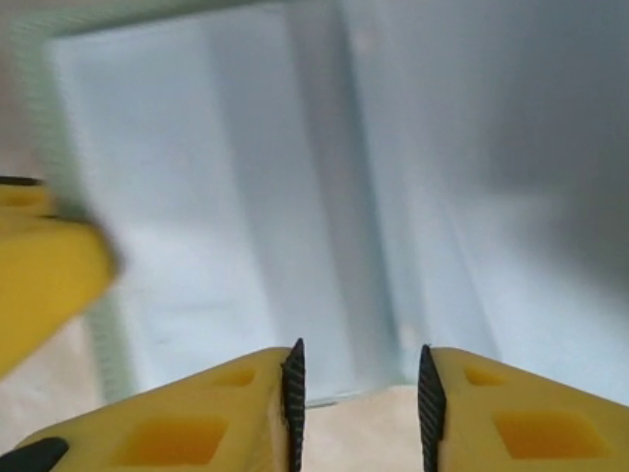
Relative to the gripper, how far over to the left or right is the wallet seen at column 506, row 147?
Measured left/right from the fingertips, the wallet sits 3 cm right.
Determine if the end effector, advanced 7 cm along its pointing direction, would still be short of the wallet.
no
Where does the wallet lie vertically with respect to the gripper's line of approach, according to the wrist camera?
In the wrist view, the vertical jog that puts the tool tip in line with the wallet is 2 cm up.
